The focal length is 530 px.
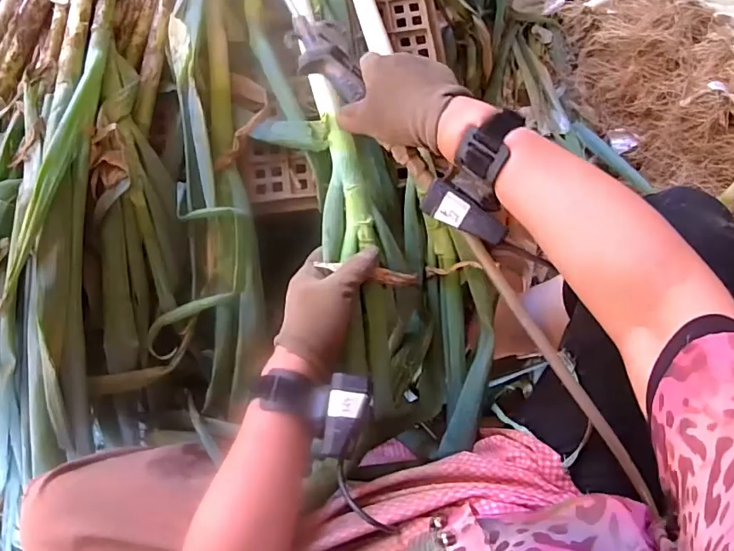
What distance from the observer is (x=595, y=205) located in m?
0.320

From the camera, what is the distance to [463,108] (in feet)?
1.226

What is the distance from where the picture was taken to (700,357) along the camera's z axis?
0.241 m

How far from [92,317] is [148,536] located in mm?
259

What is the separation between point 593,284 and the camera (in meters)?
0.332

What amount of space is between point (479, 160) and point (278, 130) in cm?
27.8

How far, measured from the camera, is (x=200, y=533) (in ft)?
1.106

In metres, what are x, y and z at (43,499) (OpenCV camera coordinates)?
(-0.270, 0.200, 0.360)

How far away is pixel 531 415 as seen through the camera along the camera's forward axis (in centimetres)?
50.6

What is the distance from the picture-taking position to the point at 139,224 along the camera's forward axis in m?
0.534

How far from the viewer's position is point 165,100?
603 millimetres

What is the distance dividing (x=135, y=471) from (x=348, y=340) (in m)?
0.234

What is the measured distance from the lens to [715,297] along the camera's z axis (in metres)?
0.265

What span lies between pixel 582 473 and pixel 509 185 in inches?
10.82

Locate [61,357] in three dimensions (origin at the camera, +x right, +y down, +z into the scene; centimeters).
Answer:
(-30.5, 8.6, 45.9)

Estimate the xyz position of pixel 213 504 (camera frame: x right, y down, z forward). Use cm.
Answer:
(-10.6, 17.0, 34.7)
